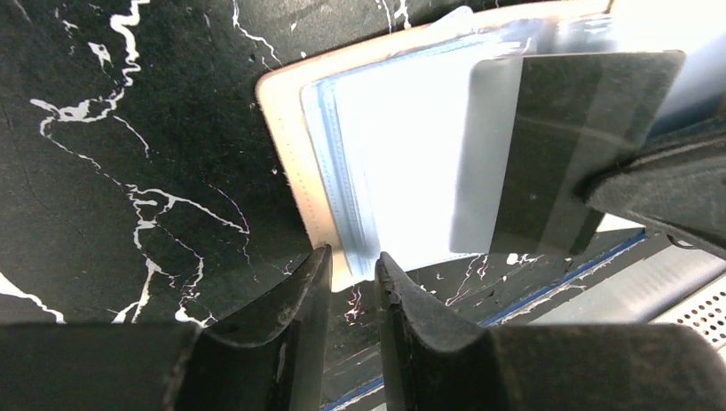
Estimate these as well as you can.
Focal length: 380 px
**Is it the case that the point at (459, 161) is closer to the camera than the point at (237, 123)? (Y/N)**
N.

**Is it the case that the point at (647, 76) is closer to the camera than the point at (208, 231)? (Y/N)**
Y.

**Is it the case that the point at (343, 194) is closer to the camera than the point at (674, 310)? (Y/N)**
Y.

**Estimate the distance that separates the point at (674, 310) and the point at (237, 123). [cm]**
83.4 cm.

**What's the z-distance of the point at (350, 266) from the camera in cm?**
16.1 cm.

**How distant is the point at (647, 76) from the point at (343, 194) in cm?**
9.4 cm.

